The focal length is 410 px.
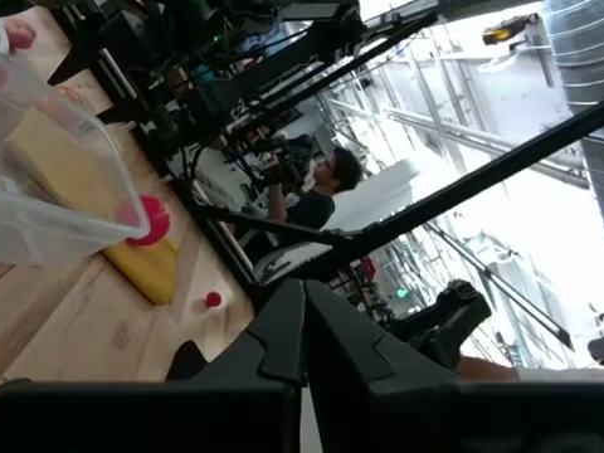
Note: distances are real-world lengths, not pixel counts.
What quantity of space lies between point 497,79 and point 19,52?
3459 millimetres

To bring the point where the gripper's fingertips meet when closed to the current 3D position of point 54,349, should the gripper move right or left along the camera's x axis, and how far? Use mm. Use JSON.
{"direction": "left", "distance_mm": 185}

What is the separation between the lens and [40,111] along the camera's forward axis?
0.337 m

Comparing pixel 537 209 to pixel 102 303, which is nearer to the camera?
pixel 102 303

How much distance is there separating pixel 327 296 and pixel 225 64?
445 mm

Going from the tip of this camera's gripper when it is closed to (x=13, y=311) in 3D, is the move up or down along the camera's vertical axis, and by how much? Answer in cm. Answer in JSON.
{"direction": "down", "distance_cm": 4.0}

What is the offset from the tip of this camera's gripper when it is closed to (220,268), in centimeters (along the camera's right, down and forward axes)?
(-15.6, 5.9, 64.9)

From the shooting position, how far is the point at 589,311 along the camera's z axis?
11.322 ft

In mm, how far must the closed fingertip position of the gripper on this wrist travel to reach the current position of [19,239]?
228

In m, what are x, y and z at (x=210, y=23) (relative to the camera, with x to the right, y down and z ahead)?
(-0.097, -0.215, 0.426)

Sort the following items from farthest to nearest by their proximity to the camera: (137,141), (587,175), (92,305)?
(587,175), (137,141), (92,305)

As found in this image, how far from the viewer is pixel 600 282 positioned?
10.395 ft

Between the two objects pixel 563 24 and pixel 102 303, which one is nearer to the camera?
pixel 102 303

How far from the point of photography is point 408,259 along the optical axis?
14.848 feet

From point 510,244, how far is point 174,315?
419.7cm

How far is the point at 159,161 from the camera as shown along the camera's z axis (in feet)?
2.323

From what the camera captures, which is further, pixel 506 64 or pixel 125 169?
pixel 506 64

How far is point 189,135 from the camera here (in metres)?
0.709

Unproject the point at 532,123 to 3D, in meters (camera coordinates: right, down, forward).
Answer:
(1.669, -0.745, 3.082)

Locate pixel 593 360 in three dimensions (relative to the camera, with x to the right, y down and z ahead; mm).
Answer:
(2339, 1082, 3432)

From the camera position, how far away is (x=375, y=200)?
375.8 cm

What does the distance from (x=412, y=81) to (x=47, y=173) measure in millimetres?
4298

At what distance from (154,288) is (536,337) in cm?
460.8

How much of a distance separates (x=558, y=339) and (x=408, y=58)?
2.986m

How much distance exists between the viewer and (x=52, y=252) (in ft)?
0.944

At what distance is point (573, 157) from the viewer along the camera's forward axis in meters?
2.760

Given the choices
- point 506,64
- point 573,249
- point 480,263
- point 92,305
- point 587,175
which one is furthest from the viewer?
point 480,263
